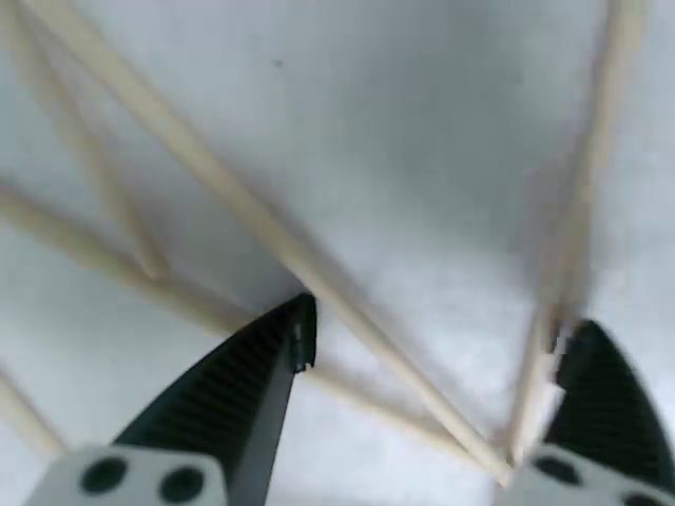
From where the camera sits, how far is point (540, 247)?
0.409 ft

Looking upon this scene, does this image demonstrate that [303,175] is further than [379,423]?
No

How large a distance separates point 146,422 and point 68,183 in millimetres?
66

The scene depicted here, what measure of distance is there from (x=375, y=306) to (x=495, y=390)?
0.157 feet

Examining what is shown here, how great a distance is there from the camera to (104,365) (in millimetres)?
144

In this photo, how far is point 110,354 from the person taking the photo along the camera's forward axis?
0.143m

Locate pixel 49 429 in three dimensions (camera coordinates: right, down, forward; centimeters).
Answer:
(-9.2, 6.0, 15.6)

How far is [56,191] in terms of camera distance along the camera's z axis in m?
0.121

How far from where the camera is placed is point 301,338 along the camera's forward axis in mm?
123

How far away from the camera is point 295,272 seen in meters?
0.129

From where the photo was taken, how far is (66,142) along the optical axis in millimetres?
116

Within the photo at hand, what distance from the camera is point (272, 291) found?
13.3 cm

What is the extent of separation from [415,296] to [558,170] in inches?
1.89

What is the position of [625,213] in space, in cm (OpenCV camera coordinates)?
(7.4, -0.8, 12.0)

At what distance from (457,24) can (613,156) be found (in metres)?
0.049

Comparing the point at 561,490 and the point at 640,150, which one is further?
the point at 640,150

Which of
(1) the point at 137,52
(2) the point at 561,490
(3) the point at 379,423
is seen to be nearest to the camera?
(2) the point at 561,490

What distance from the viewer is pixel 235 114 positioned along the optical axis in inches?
4.39

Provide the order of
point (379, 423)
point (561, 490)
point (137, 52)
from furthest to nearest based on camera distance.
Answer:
1. point (379, 423)
2. point (137, 52)
3. point (561, 490)

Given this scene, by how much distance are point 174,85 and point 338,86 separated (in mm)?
37

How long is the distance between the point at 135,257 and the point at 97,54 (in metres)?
0.051

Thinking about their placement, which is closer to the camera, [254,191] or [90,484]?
[90,484]

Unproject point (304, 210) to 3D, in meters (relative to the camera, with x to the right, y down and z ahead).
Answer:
(-0.007, -0.009, 0.122)
